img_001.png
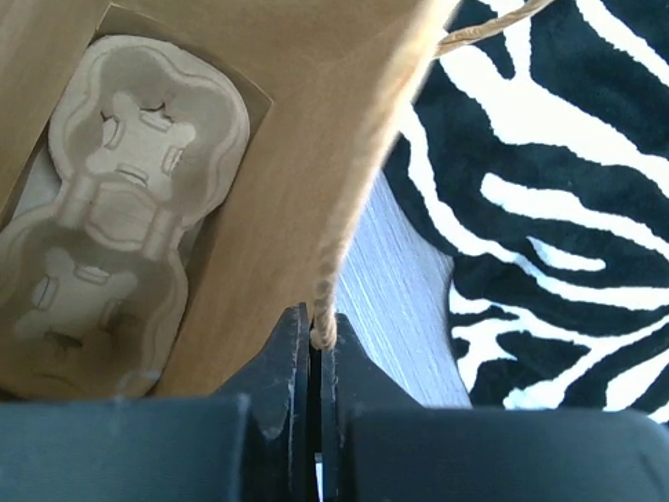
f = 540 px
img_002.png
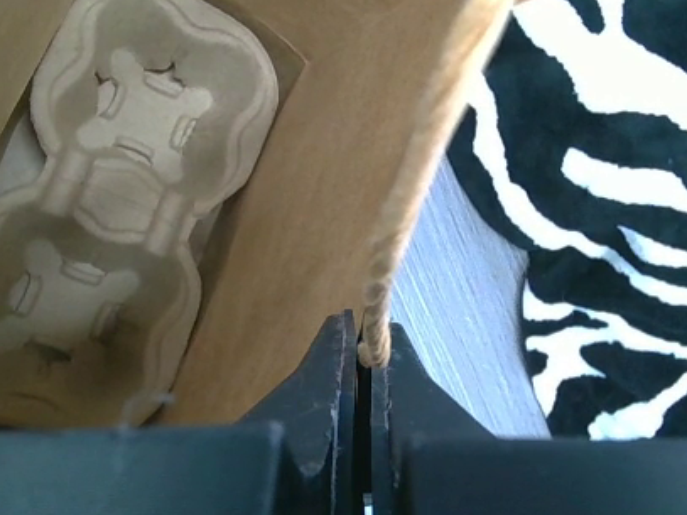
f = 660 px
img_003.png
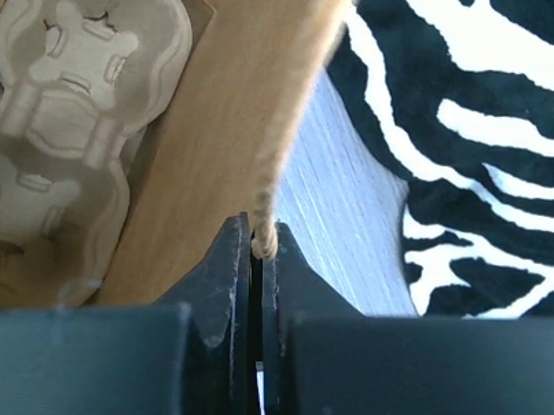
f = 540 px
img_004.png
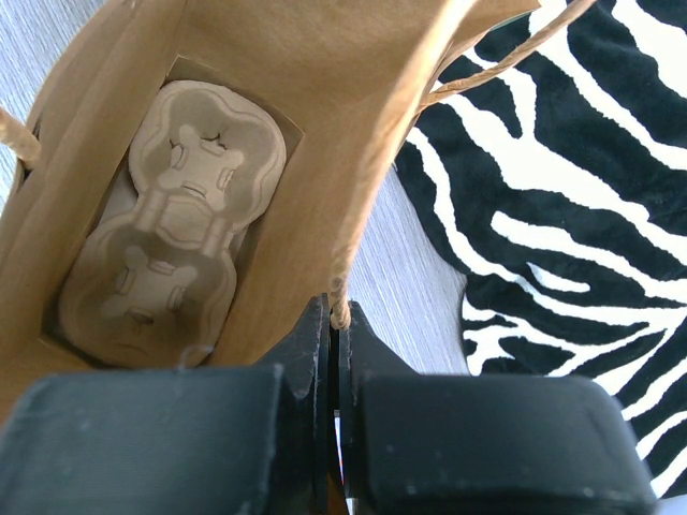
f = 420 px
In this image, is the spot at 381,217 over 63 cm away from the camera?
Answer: no
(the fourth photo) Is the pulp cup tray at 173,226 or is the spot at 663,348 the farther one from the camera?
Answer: the spot at 663,348
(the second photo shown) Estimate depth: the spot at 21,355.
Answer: 26.8 cm
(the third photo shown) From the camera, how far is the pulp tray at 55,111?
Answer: 25.0 cm
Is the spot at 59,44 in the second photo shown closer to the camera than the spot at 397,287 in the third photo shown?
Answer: yes
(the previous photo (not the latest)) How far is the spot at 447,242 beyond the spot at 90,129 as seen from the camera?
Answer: 23.2 cm
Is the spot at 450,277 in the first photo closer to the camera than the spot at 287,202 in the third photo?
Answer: no
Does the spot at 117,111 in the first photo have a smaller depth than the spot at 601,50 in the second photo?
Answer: yes
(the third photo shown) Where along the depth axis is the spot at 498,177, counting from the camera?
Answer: 43.3 cm
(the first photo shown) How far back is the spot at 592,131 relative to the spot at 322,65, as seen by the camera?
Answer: 13.2 cm
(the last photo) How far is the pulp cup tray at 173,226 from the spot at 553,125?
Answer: 33.9 cm
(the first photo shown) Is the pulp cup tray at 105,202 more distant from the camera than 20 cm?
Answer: yes
